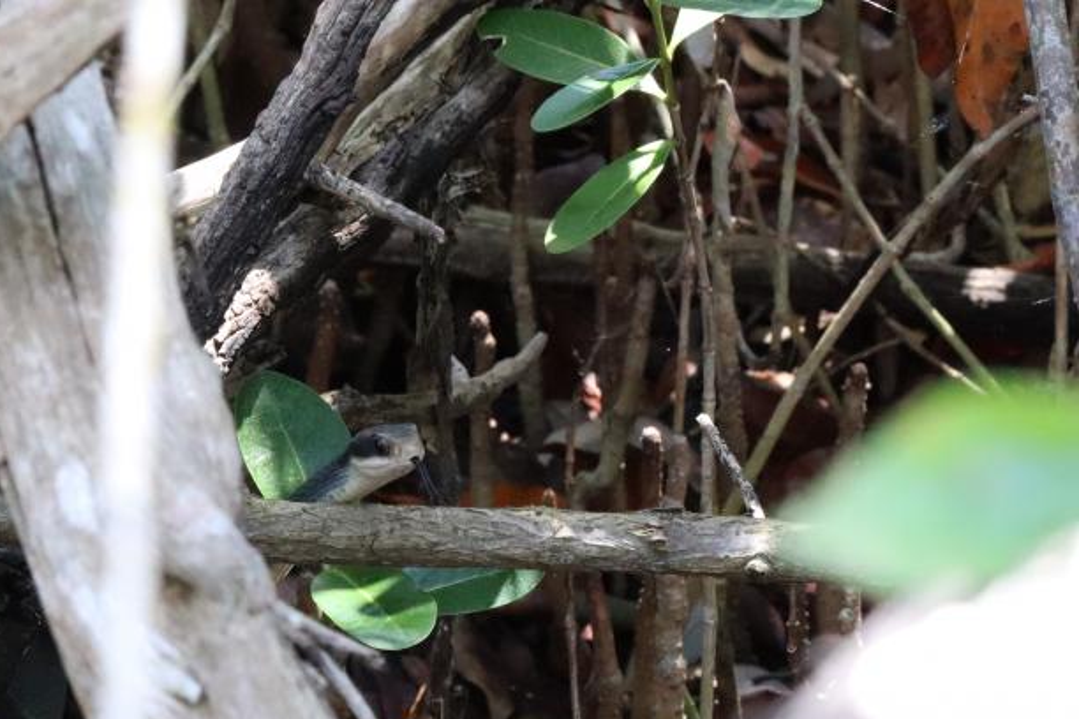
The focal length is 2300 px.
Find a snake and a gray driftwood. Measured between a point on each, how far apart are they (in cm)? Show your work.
Snake: at (364, 469), depth ≈ 90.9 cm
Gray driftwood: at (524, 538), depth ≈ 80.2 cm
Offset in the image plane ≈ 6.1 cm
Depth offset = 90.9 − 80.2 = 10.7 cm
Straight-line distance = √(offset in the image plane² + depth offset²) = √(6.1² + 10.7²) = 12.3 cm
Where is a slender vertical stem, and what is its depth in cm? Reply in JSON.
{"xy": [522, 265], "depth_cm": 106.7}
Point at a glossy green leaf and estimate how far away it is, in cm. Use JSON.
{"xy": [552, 44], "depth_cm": 83.9}
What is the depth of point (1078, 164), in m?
0.753
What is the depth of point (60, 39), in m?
0.583
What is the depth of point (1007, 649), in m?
0.515
